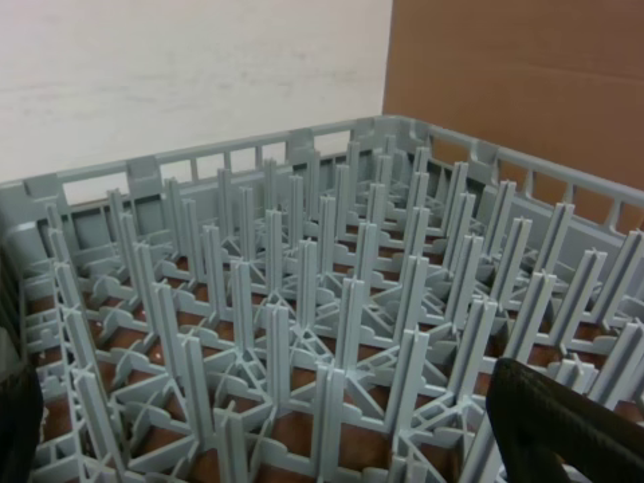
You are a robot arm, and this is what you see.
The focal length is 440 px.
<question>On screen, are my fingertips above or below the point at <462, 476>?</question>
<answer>above</answer>
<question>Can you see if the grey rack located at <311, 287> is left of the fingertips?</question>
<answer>no</answer>
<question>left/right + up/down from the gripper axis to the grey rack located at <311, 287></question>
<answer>right 0.032 meters, then down 0.097 meters</answer>
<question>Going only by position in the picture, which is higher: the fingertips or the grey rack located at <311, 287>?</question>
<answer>the grey rack located at <311, 287></answer>
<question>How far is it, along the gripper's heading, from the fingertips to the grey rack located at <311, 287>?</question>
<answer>approx. 0.211 meters</answer>
